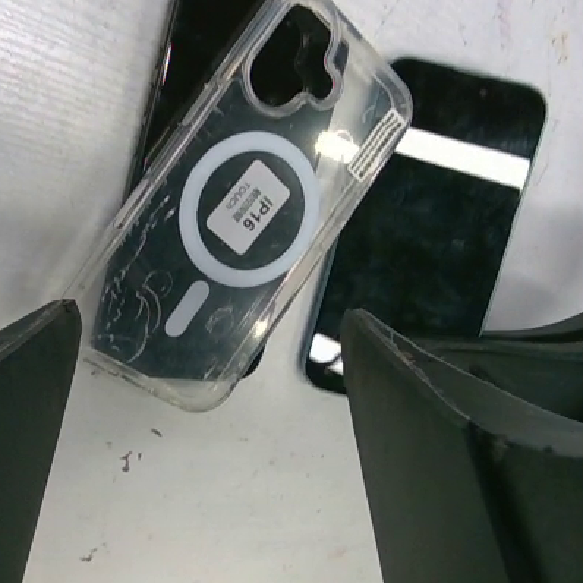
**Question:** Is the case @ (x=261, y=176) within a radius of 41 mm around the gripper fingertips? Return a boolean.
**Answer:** False

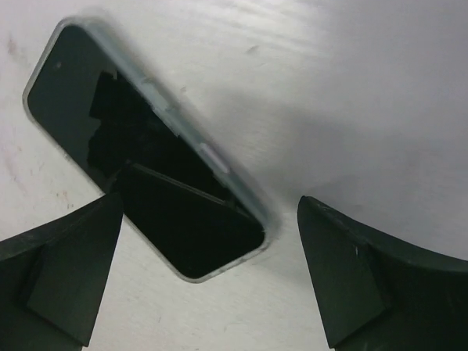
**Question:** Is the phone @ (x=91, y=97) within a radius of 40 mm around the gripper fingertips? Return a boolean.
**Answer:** False

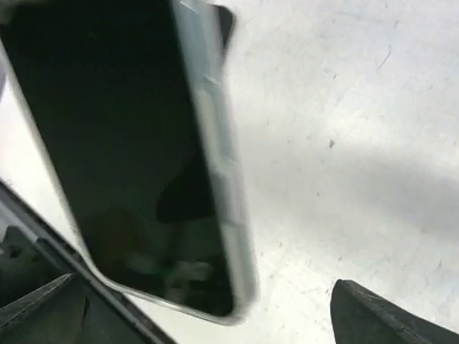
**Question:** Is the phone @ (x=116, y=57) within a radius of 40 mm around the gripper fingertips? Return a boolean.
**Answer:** False

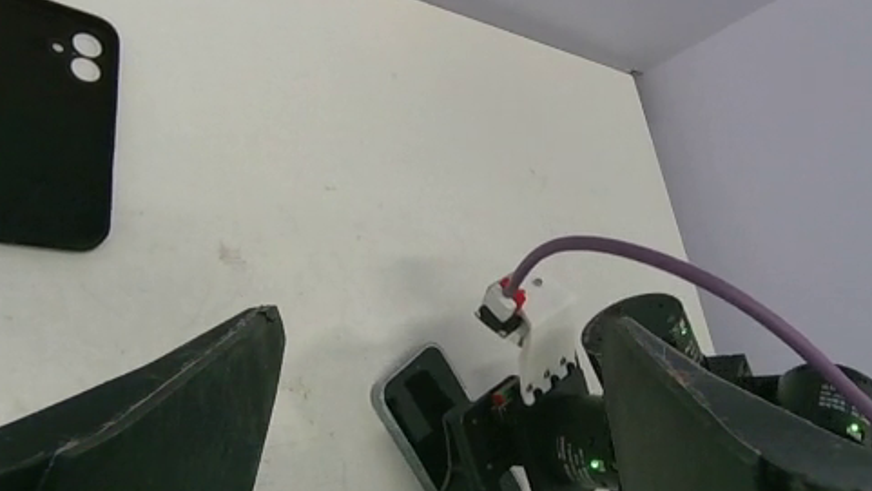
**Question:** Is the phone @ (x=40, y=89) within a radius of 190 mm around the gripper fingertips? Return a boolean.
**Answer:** False

